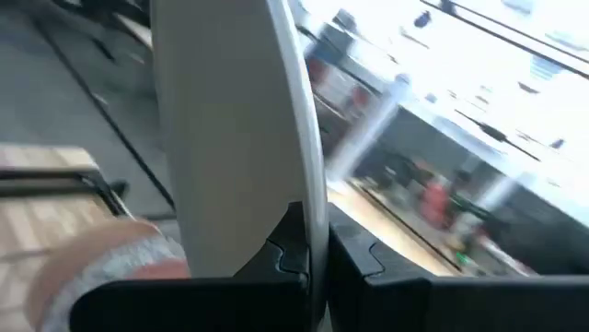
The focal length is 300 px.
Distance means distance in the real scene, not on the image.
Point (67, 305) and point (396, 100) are 7 ft apart.
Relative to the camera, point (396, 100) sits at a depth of 7 ft.
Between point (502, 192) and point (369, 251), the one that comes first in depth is point (369, 251).
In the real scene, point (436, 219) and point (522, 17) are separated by 6 ft, point to point.
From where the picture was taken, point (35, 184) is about 2 ft away.
